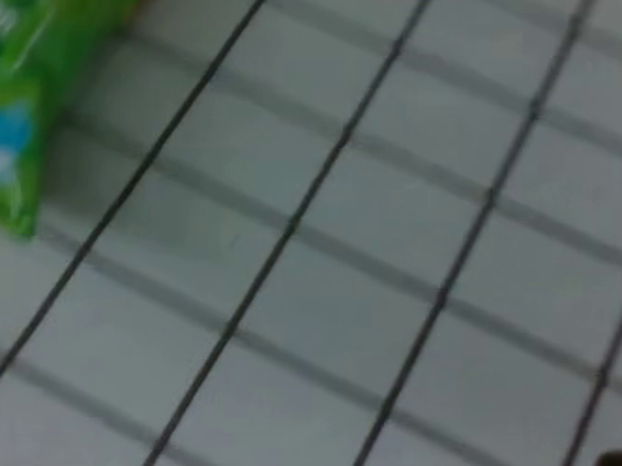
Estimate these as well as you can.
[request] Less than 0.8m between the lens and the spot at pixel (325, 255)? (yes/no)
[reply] yes
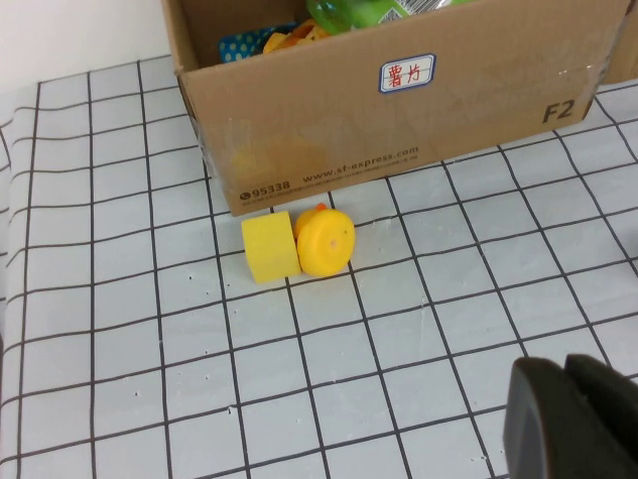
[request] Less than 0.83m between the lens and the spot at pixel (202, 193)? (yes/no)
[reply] yes
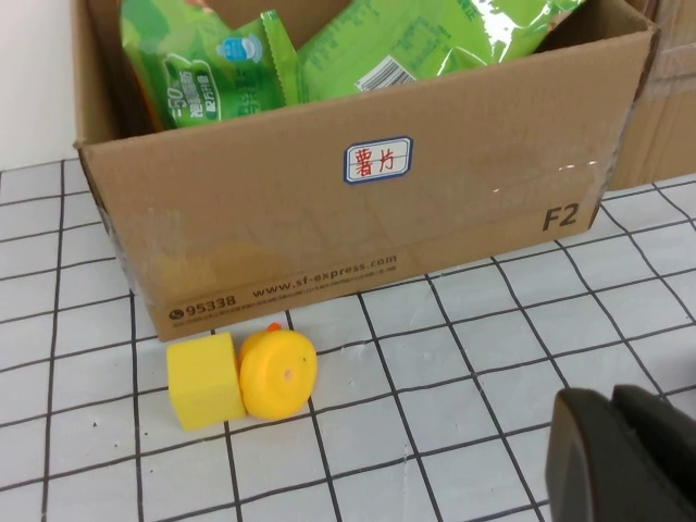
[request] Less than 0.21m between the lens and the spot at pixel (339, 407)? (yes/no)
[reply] no
